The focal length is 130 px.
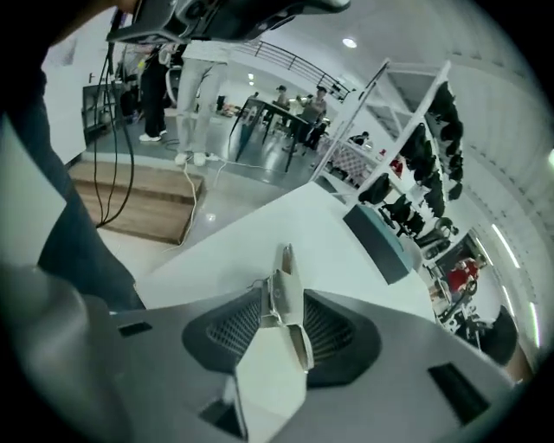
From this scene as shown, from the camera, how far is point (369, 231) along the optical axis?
1.075 ft

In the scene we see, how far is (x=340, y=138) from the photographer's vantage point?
103.5cm

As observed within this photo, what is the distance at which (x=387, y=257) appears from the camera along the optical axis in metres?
0.278

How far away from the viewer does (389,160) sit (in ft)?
2.045

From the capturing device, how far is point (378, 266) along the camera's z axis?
0.297m

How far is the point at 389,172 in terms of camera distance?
0.684m
